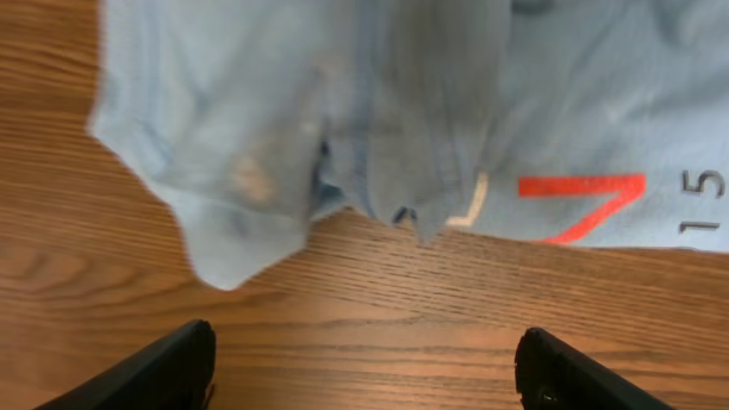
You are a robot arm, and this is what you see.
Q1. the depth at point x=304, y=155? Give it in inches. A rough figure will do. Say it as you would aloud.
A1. Six inches.

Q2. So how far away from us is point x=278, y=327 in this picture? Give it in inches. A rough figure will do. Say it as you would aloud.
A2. Eight inches.

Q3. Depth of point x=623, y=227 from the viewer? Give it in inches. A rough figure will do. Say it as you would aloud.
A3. Six inches.

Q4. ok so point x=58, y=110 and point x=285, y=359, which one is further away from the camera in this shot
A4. Point x=285, y=359.

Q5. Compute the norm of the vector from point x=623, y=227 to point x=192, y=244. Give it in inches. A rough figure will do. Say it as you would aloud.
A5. Seven inches.

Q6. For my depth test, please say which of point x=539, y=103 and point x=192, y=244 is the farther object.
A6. Point x=192, y=244.

